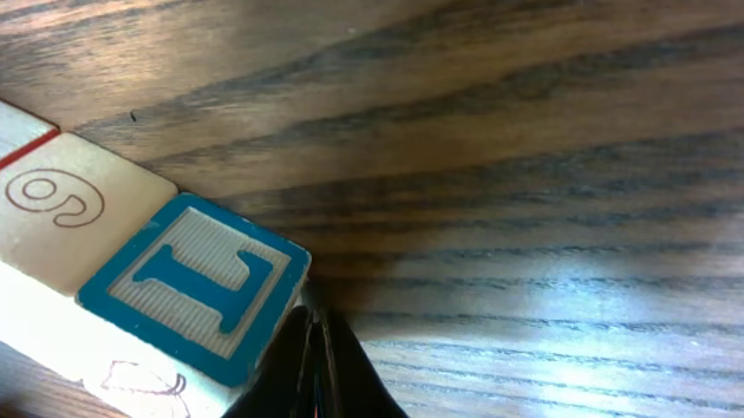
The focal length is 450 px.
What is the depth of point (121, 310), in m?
0.068
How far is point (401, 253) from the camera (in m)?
0.079
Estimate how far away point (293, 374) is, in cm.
6.5
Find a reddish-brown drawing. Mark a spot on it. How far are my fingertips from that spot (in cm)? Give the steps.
Where the fingertips would meet: pixel (312, 331), depth ≈ 9.5 cm
Reddish-brown drawing: pixel (45, 190), depth ≈ 8.1 cm
Forward = object depth - fingertip depth = 8.1 - 9.5 = -1.4 cm
Right of the fingertips ≈ -4.8 cm
Down from the fingertips ≈ -3.1 cm
Total distance = √(forward² + right² + down²) = √((-1.4)² + (-4.8)² + (-3.1)²) = 5.9 cm
